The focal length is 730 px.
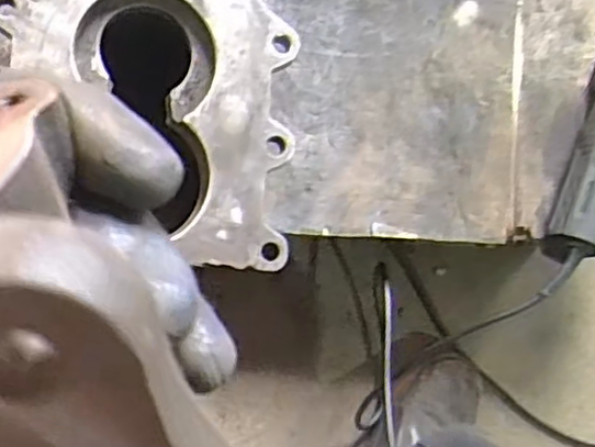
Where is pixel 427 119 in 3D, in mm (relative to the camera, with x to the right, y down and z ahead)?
(124, -99, 725)

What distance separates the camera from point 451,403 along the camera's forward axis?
81.1cm

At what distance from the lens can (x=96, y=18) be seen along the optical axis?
49.5cm

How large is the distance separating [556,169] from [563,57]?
12.3cm

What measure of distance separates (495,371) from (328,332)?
0.765 ft

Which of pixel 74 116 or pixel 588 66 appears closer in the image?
pixel 74 116

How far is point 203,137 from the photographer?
1.622 feet

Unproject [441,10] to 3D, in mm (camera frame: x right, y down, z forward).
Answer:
(141, -208, 750)

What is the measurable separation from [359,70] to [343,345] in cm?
29.9

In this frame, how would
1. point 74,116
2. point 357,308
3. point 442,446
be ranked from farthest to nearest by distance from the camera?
point 357,308, point 442,446, point 74,116

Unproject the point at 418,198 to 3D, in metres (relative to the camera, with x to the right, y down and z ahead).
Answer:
(0.114, -0.023, 0.710)

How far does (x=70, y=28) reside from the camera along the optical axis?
19.01 inches

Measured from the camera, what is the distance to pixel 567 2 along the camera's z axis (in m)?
0.806

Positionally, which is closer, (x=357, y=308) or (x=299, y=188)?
(x=299, y=188)

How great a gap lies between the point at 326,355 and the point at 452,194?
9.01 inches

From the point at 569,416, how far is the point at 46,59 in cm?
75.1

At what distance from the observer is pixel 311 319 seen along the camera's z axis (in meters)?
0.823

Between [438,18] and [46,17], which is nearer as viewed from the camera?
[46,17]

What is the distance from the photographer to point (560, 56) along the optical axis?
79.5 centimetres

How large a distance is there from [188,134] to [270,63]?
7.5 cm

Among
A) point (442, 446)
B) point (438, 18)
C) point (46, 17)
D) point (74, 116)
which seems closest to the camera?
point (74, 116)

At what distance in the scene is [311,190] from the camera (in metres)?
0.674

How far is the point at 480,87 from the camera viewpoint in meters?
0.752
